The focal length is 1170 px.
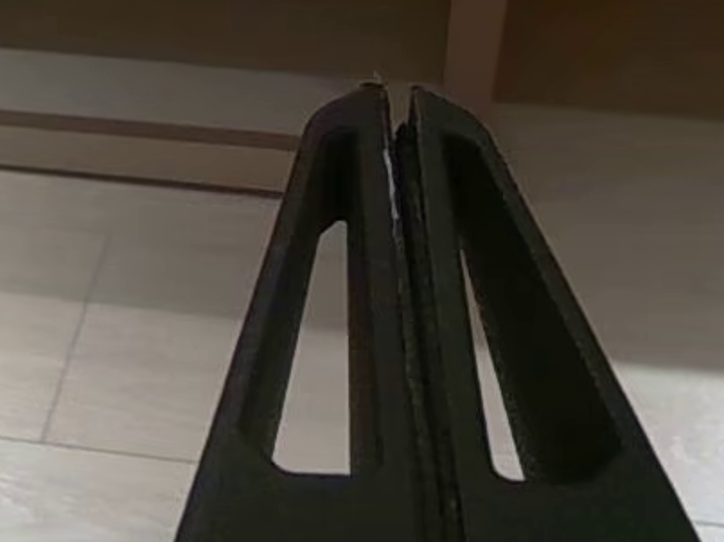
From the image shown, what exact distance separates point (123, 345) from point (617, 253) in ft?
1.301

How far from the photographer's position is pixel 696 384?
0.884 metres

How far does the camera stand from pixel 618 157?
3.334 ft

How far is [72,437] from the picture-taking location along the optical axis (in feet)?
2.757

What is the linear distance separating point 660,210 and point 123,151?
0.446 metres

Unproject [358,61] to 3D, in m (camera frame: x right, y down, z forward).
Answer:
(-0.003, -0.175, 0.961)

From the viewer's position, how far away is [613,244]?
95.8 centimetres

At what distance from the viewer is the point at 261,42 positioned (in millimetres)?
990

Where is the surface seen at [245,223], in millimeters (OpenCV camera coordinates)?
(-96, -41, 964)

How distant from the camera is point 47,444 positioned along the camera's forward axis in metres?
0.836

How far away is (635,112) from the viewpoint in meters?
1.045

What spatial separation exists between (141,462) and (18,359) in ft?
0.433

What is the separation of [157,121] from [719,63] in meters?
0.521

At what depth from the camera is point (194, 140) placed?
0.938 meters

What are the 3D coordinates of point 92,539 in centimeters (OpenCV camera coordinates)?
(-18.1, 17.9, 79.4)

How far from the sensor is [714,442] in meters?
0.856

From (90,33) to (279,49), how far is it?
6.53 inches
